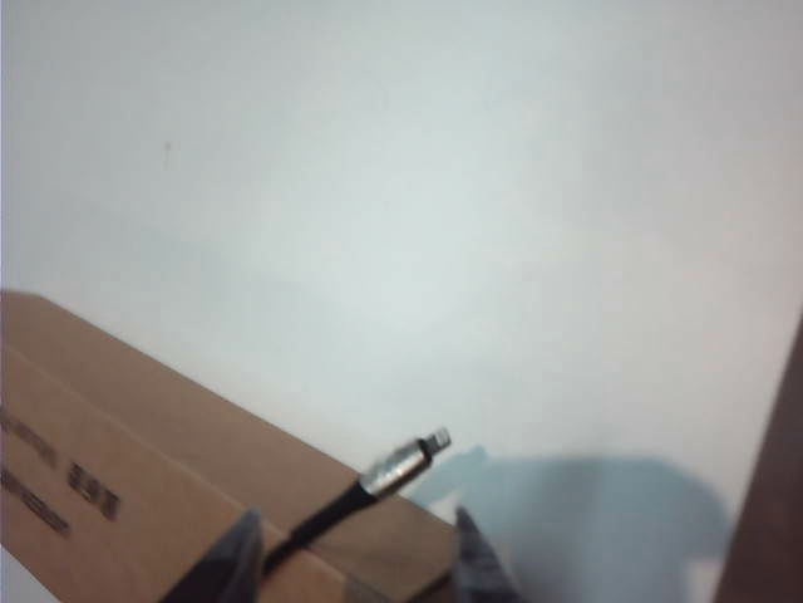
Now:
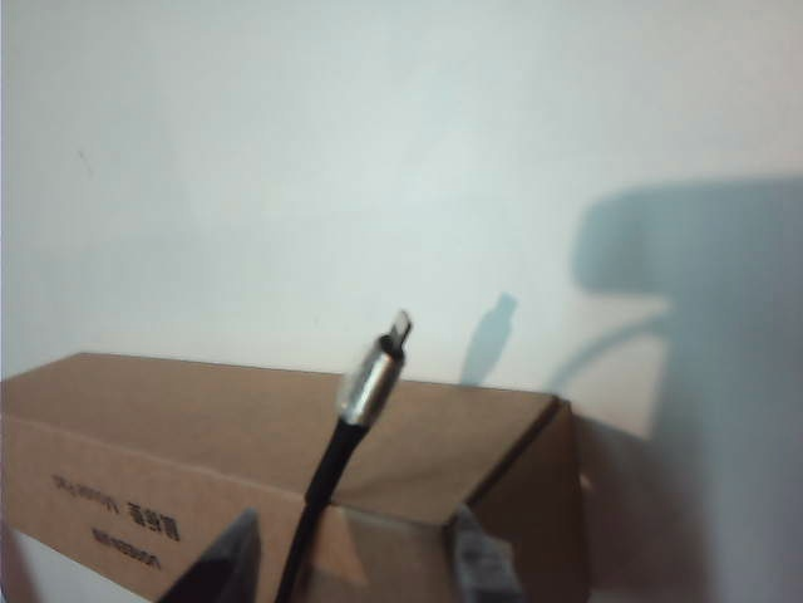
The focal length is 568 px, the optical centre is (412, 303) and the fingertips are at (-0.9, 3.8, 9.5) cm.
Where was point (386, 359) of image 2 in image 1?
[420, 456]
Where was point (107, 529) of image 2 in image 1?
[24, 477]
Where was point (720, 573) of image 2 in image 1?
out of view
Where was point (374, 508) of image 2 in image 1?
[343, 568]
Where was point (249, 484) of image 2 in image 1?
[228, 499]
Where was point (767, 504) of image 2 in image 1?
out of view
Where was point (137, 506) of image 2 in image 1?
[82, 471]
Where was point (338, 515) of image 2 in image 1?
[308, 560]
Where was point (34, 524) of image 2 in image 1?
out of view
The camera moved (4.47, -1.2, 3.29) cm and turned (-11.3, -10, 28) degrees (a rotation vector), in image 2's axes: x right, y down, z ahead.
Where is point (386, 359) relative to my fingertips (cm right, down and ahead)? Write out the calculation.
Same point in image 1: (420, 456)
Lens distortion: small
Corrected for the turn = (420, 456) rotated by (11.3, 10, -28) degrees = (560, 302)
Parallax in x = 560 - 386 = 174 px
Pixels from centre = 560 - 412 = 148 px
Depth = (focal length * move right - pixels from centre * move ahead) / parallax = (568 * 4.47 - 148 * 3.29) / 174 = (2538.96 - 486.92) / 174 = 2052.04 / 174 = 11.8 cm
Right of the camera = (x - centre x) * depth / focal length = (386 - 412) * 11.8 / 568 = -0.5 cm
Down from the camera = (y - centre y) * depth / focal length = (359 - 303) * 11.8 / 568 = 1.2 cm
From the fingertips = (right, down, depth) - fingertips = (-0.5, 1.2, 11.8) - (-0.9, 3.8, 9.5) = (0.4, -2.6, 2.3) cm
Between the fingers? no
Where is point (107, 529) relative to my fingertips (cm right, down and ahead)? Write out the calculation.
Same point in image 1: (24, 477)
Lens distortion: small
Corrected for the turn = (24, 477) rotated by (11.3, 10, -28) degrees = (251, 471)
Parallax in x = 251 - 107 = 144 px
Pixels from centre = 251 - 412 = -161 px
Depth = (focal length * move right - pixels from centre * move ahead) / parallax = (568 * 4.47 - (-161) * 3.29) / 144 = (2538.96 - (-529.69)) / 144 = 3068.65 / 144 = 21.3 cm
Right of the camera ~ -11.3 cm
Down from the camera ~ 8.4 cm
From the fingertips = (right, down, depth) - fingertips = (-11.3, 8.4, 21.3) - (-0.9, 3.8, 9.5) = (-10.4, 4.6, 11.8) cm
Between the fingers? no
